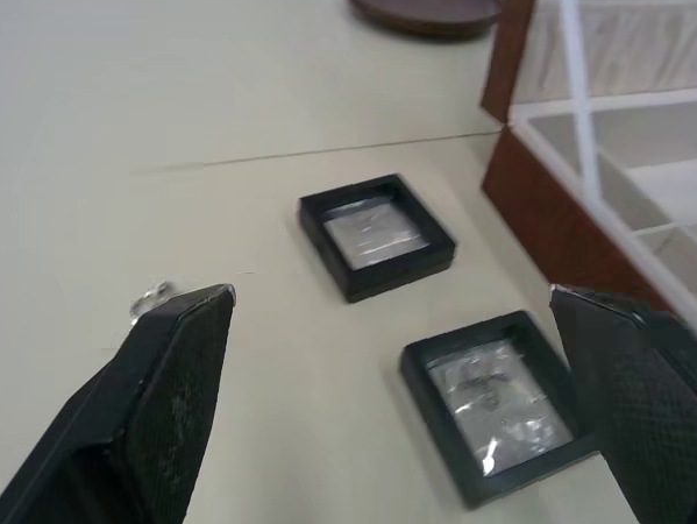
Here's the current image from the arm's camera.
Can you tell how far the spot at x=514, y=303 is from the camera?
~25.2 cm

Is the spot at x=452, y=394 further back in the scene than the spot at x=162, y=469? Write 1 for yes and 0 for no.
1

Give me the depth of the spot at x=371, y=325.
~23.6 cm

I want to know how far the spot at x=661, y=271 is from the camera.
~19.2 cm

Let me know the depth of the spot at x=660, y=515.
~6.6 cm

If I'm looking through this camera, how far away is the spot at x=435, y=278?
~26.0 cm

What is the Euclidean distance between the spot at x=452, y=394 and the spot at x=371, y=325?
~5.3 cm

